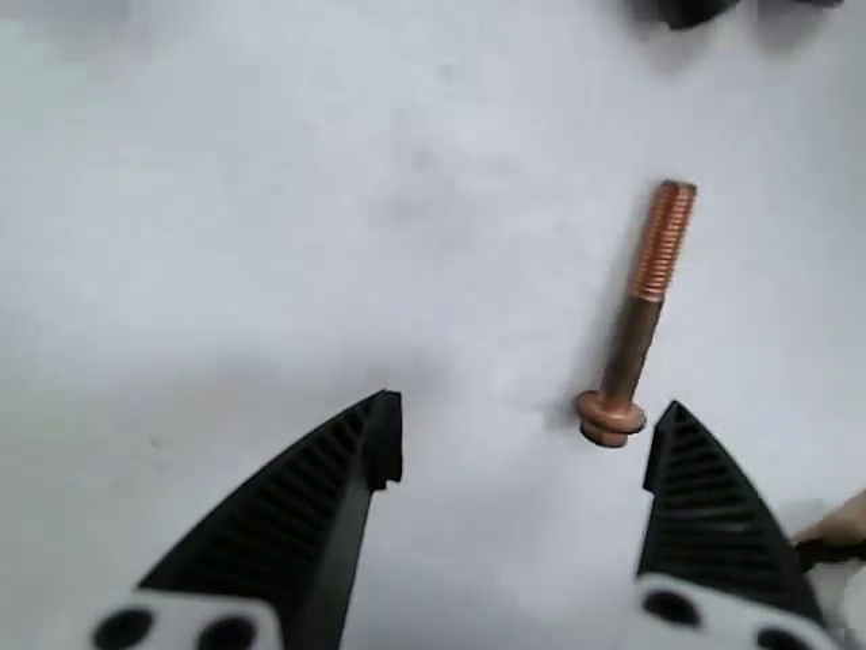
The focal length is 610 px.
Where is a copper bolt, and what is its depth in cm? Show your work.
Location: (636, 318)
Endpoints: (602, 446), (662, 182)
Apparent size = sqrt((662 - 602)^2 + (446 - 182)^2) = 271 px
Actual size ≈ 7.8 cm
Distance = focal length * actual size / apparent size = 610 * 7.8 / 271 = 17.6 cm
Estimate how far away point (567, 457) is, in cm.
19.6
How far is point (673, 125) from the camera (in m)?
0.15
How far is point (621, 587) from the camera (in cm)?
23.2
